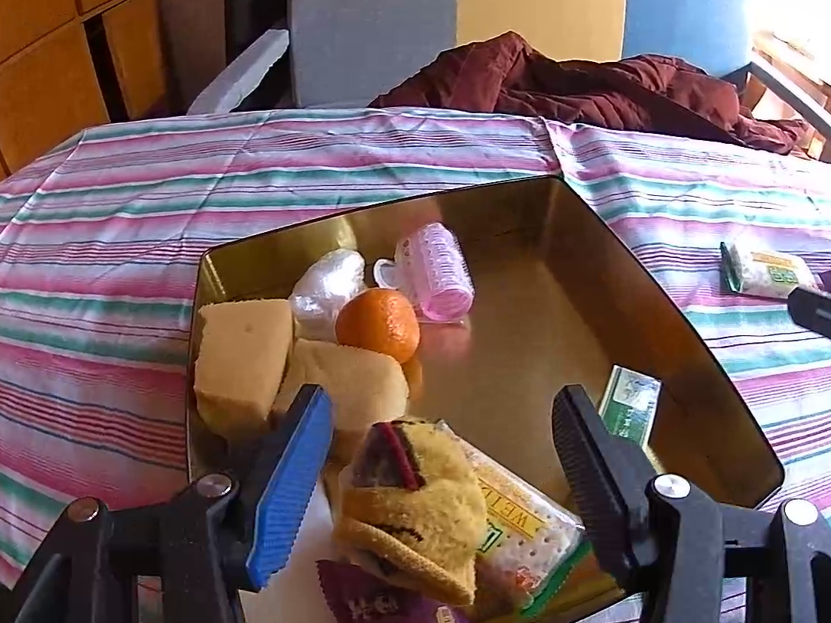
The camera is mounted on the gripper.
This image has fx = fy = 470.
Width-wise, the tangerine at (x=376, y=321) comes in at 1.9 in.
